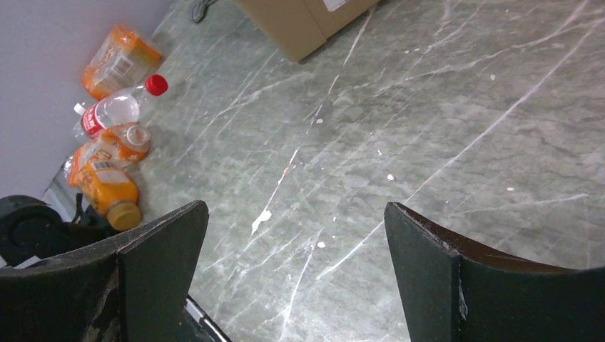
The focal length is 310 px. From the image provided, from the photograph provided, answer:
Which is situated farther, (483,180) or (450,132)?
(450,132)

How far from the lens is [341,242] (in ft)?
0.983

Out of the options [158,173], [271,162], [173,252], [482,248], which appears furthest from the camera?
[158,173]

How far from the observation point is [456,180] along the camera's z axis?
0.880 ft

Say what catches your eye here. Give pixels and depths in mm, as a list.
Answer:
- loose bottles (108, 187): 449 mm

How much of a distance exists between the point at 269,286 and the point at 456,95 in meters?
0.266

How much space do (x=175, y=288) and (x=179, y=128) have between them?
1.400ft

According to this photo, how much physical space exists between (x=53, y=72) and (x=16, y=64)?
5.0cm

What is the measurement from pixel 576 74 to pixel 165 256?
0.325 metres

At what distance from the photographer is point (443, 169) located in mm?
277

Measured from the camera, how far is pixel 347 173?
32.2cm

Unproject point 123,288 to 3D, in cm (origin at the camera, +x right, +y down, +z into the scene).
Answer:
(-4.9, 3.2, 8.2)

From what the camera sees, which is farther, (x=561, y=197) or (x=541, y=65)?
(x=541, y=65)

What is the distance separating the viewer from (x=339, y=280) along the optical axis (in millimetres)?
287

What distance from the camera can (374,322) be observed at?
0.855ft

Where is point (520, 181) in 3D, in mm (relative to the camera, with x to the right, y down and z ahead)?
(169, 9, 245)

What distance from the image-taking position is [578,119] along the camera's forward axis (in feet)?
0.788

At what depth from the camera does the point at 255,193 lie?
37.2 centimetres
